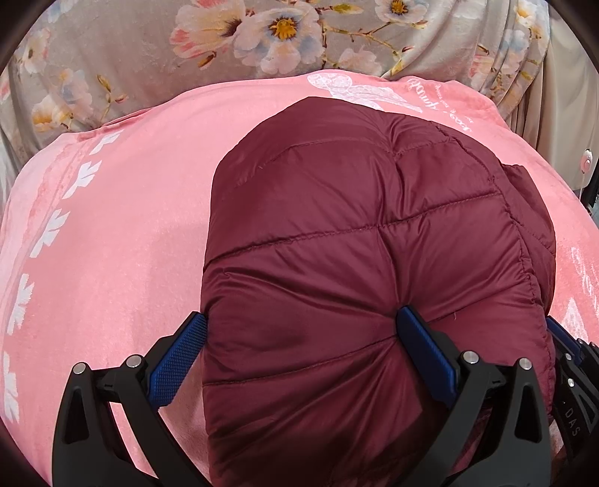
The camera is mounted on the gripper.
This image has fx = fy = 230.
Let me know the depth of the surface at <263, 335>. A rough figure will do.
Approximately 9 cm.

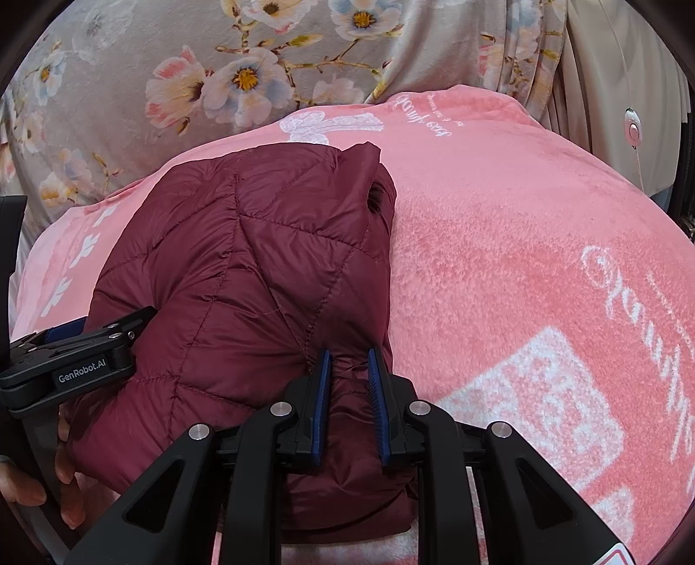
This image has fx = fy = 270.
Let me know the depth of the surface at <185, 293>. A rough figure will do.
Approximately 12 cm.

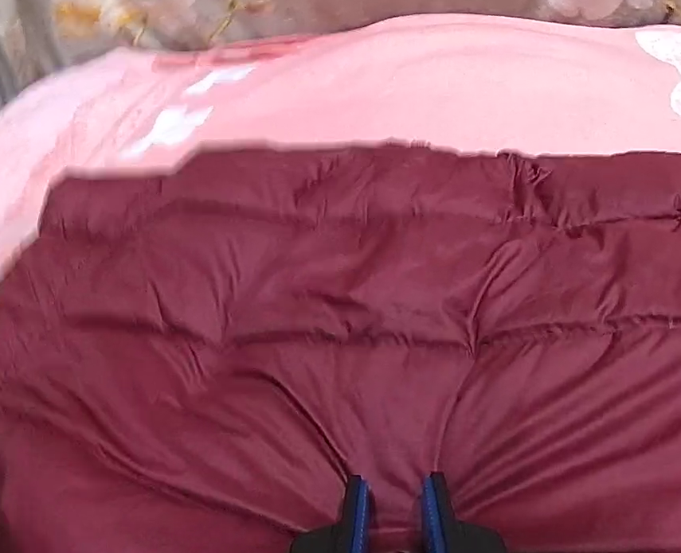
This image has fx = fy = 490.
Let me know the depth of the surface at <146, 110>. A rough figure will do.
Approximately 59 cm.

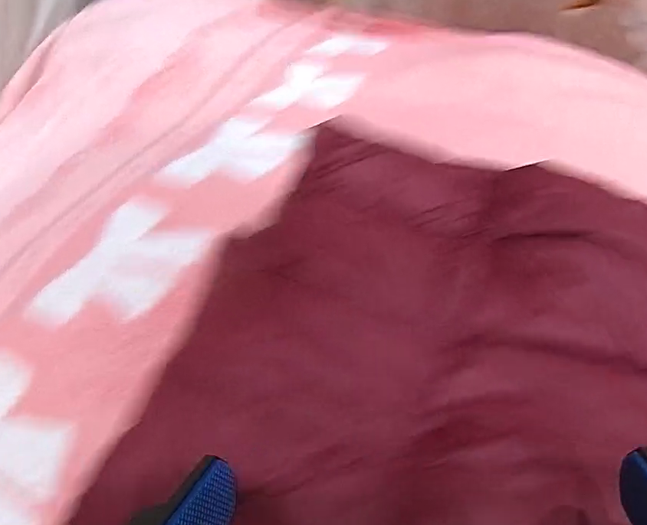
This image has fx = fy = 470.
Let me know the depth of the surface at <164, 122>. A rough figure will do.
Approximately 42 cm.

